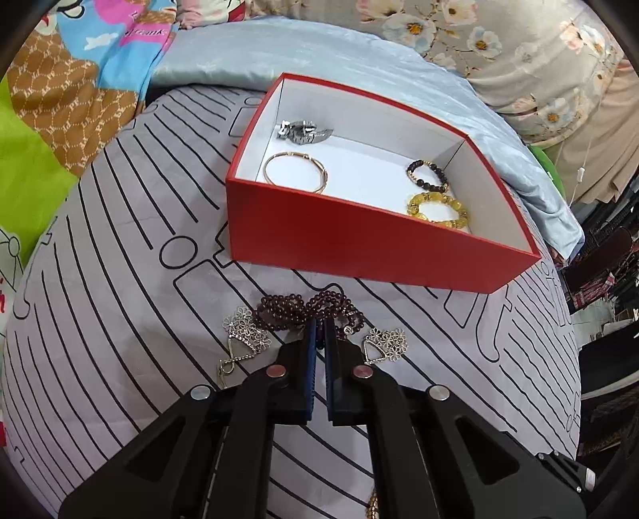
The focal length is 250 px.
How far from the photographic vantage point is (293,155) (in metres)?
0.216

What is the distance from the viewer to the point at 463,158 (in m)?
0.246

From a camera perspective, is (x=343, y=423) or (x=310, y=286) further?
(x=310, y=286)

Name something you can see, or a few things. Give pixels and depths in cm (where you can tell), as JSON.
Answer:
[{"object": "thin gold bangle", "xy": [296, 178]}, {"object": "amber bead bracelet", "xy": [437, 208]}, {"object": "silver watch", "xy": [304, 131], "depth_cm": 22.6}, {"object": "dark purple bead strand", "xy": [304, 310]}, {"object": "red box", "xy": [360, 236], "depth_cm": 12.3}, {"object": "dark bead bracelet", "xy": [427, 176]}]

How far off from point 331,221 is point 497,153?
0.468 metres

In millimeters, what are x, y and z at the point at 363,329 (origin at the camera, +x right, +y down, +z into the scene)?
(27, 44, 148)

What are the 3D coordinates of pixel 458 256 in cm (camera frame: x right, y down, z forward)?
(8.7, -0.2, 13.6)

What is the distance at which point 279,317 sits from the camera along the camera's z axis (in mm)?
133

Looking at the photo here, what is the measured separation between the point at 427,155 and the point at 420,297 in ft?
0.642

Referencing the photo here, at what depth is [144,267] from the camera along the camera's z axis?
127 mm

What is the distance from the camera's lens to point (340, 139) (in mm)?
253

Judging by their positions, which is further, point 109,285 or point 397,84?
point 397,84

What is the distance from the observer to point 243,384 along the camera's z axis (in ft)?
0.230

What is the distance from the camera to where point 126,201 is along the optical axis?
5.63 inches

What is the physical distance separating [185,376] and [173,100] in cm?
32.5

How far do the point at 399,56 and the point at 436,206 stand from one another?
33.37 inches

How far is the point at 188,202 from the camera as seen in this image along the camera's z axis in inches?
6.32

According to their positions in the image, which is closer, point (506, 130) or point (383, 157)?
point (383, 157)
